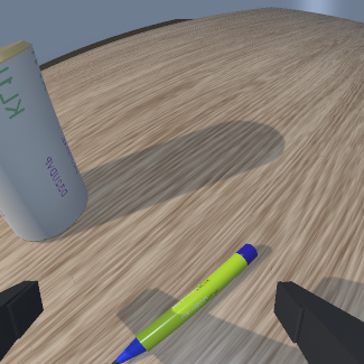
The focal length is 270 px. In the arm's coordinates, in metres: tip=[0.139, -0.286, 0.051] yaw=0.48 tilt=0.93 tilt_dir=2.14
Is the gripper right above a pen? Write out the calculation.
Pen: at (188, 304)
Where the gripper would land, going straight down: (161, 316)
Gap right in the image ≈ 0.013 m
Gap up in the image ≈ 0.006 m
Image right, in the arm's axes = (cos(yaw), sin(yaw)) = (cos(0.48), sin(0.48)) = (0.887, 0.462)
Image up, in the arm's axes = (-sin(yaw), cos(yaw)) = (-0.462, 0.887)
Move = gap right · image right + gap up · image up = 0.013 · (0.887, 0.462) + 0.006 · (-0.462, 0.887) = (0.009, 0.011) m
New position = tip + move = (0.139, -0.286) + (0.009, 0.011) = (0.148, -0.275) m
Distance to move = √(0.009² + 0.011²) = 0.014 m
Lined up (within 0.02 m)? 0.014 < 0.02, so yes
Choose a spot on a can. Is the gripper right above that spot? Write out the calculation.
Can: at (13, 141)
Where the gripper would land, going straight down: (161, 316)
Gap right in the image ≈ -0.069 m
Gap up in the image ≈ 0.063 m
Image right, in the arm's axes = (cos(yaw), sin(yaw)) = (cos(0.48), sin(0.48)) = (0.887, 0.462)
Image up, in the arm's axes = (-sin(yaw), cos(yaw)) = (-0.462, 0.887)
Move = gap right · image right + gap up · image up = -0.069 · (0.887, 0.462) + 0.063 · (-0.462, 0.887) = (-0.090, 0.024) m
New position = tip + move = (0.139, -0.286) + (-0.090, 0.024) = (0.049, -0.262) m
Distance to move = √((-0.090)² + 0.024²) = 0.093 m
Lined up (within 0.02 m)? 0.093 ≥ 0.02, so no
